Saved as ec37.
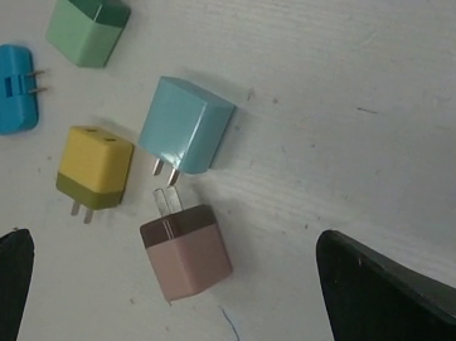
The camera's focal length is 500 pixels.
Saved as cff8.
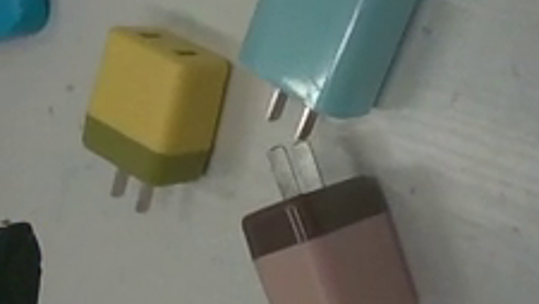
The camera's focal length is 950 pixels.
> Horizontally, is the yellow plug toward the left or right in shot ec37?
Left.
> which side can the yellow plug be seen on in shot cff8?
Left.
